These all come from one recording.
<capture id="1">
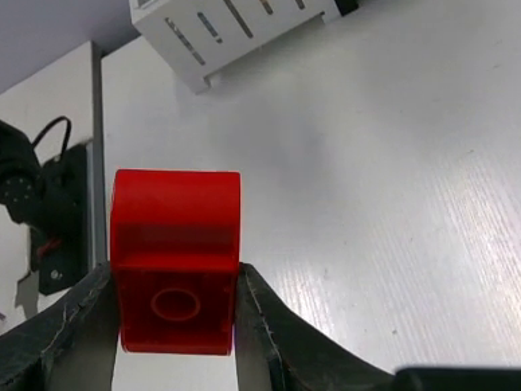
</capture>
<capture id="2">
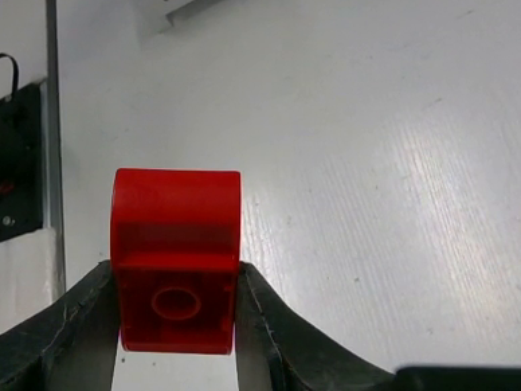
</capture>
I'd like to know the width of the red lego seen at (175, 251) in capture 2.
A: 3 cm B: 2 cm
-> A: 3 cm
